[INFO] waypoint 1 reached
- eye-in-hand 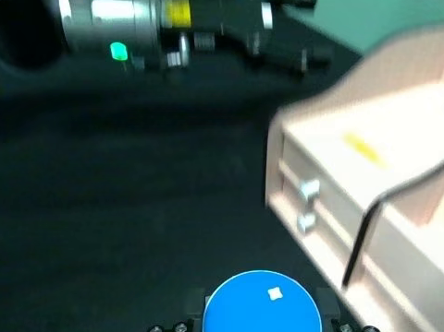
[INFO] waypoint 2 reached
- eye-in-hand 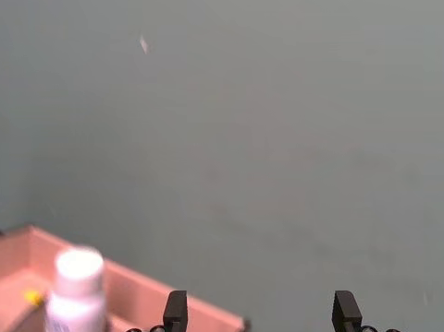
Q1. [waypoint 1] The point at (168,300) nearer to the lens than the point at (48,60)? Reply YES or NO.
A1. YES

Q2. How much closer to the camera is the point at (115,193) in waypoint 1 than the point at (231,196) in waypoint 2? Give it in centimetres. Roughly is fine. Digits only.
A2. 11

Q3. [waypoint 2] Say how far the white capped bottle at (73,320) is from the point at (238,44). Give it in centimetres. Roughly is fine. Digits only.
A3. 33

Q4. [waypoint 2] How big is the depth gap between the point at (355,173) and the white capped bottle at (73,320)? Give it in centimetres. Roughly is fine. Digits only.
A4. 12

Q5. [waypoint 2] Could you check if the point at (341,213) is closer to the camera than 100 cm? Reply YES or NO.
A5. YES

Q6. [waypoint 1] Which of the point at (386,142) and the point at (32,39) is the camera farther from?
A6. point at (32,39)

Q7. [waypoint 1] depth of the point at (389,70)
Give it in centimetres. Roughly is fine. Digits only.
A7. 30

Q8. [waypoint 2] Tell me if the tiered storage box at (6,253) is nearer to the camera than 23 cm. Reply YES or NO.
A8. NO

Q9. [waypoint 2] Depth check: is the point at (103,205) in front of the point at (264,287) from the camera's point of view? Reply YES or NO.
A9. NO

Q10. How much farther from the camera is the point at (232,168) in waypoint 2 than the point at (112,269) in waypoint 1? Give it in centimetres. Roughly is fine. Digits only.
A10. 18

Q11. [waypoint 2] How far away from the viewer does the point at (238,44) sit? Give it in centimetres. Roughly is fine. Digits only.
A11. 43

